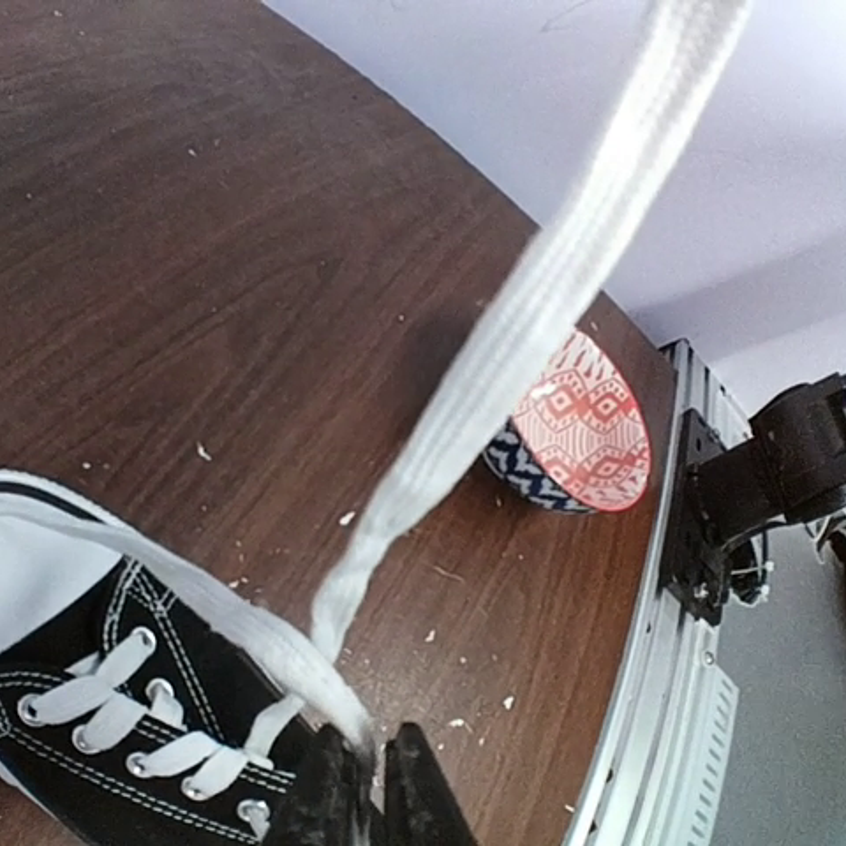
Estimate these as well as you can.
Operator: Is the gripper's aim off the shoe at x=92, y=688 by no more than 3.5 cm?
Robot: No.
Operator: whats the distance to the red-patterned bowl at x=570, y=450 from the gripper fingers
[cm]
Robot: 28 cm.
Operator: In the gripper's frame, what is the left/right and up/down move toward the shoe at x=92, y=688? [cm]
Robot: Left: 7 cm, down: 3 cm.
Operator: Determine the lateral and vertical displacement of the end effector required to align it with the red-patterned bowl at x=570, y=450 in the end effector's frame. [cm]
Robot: Right: 12 cm, down: 6 cm.
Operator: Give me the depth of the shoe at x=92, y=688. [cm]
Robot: 14 cm.
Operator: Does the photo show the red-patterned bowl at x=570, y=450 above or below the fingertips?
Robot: Above.
